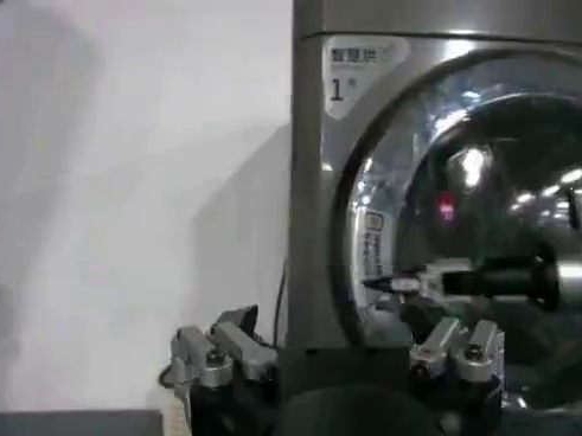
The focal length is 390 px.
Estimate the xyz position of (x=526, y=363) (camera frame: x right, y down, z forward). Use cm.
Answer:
(34.9, 21.5, 55.0)

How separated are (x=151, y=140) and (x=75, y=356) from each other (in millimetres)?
780

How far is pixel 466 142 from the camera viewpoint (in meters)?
0.559

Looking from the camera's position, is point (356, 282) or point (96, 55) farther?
point (96, 55)

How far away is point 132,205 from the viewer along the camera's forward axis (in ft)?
4.620

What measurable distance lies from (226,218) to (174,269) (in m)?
0.250

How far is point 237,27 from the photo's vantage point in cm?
145.1

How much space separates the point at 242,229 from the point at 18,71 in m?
0.996

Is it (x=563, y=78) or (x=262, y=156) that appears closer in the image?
(x=563, y=78)

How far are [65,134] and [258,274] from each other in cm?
85.6

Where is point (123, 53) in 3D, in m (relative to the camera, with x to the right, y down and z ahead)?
(-0.603, -0.595, 1.465)

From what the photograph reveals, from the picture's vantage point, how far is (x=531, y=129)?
56.3cm

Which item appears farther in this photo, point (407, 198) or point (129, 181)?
point (129, 181)

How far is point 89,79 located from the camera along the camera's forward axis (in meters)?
1.462

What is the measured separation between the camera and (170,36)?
1.462 meters

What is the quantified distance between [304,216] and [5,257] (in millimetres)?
1315

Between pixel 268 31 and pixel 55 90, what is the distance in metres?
0.798

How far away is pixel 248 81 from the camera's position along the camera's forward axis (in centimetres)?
142.4

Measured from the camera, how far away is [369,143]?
21.01 inches

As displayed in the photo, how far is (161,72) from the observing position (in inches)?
57.06

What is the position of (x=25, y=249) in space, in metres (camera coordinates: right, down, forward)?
(-0.918, 0.110, 1.412)
